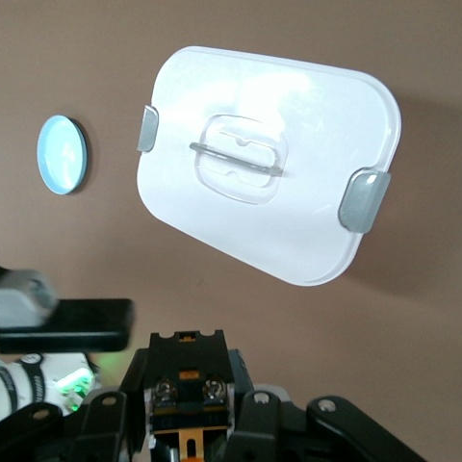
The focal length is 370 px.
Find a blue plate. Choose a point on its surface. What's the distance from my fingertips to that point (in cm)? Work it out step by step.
Where the fingertips would meet: pixel (189, 368), depth ≈ 16.4 cm
Blue plate: pixel (61, 148), depth ≈ 89.4 cm
Ahead = object depth - fingertip depth = 89.4 - 16.4 = 73.0 cm
Right of the fingertips ≈ -35.7 cm
Down from the fingertips ≈ -26.2 cm
Distance = √(ahead² + right² + down²) = √(73.0² + (-35.7)² + (-26.2)²) = 85.4 cm
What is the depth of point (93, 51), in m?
0.807
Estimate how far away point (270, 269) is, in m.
0.447
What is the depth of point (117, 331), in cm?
20.6
